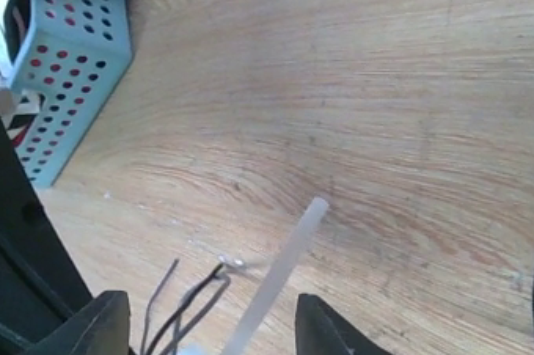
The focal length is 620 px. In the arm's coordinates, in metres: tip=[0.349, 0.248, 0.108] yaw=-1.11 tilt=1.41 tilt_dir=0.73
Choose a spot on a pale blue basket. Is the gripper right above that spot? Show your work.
Pale blue basket: at (74, 57)
Where the gripper would land: (471, 347)
Offset right in the picture ≈ -0.259 m
Offset up in the picture ≈ 0.255 m
Picture right, in the arm's axes = (cos(yaw), sin(yaw)) = (cos(-1.11), sin(-1.11)) = (0.445, -0.896)
Picture up, in the arm's axes = (-sin(yaw), cos(yaw)) = (0.896, 0.445)
Move = offset right × picture right + offset up × picture up = -0.259 × (0.445, -0.896) + 0.255 × (0.896, 0.445) = (0.113, 0.346) m
Target = tip + move = (0.349, 0.248) + (0.113, 0.346) = (0.462, 0.594) m
Distance to move = √(0.113² + 0.346²) = 0.364 m
Lined up (within 0.02 m)? 0.364 ≥ 0.02, so no
